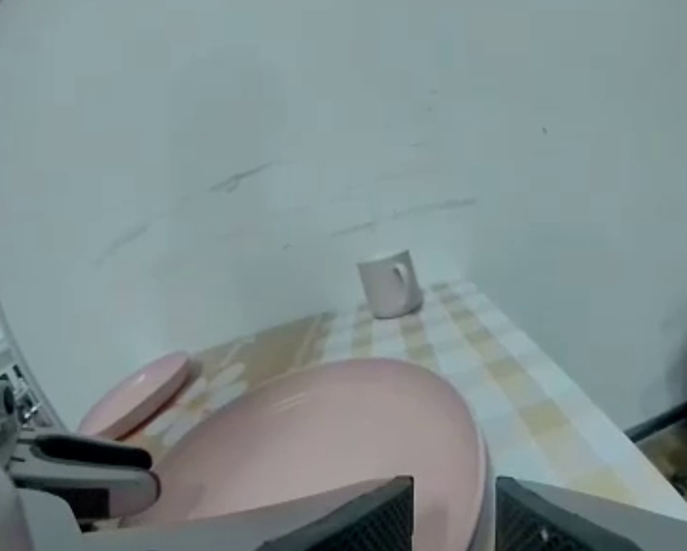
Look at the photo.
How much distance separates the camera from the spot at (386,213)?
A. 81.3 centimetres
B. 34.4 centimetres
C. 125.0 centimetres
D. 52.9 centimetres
D
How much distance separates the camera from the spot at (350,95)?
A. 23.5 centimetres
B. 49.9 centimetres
B
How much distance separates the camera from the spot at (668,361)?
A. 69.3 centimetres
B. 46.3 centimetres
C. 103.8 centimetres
B
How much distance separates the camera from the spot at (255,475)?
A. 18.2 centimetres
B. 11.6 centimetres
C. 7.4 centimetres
A
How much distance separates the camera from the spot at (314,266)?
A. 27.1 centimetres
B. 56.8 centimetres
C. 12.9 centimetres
B
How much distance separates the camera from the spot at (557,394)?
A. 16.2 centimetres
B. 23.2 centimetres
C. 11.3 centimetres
A
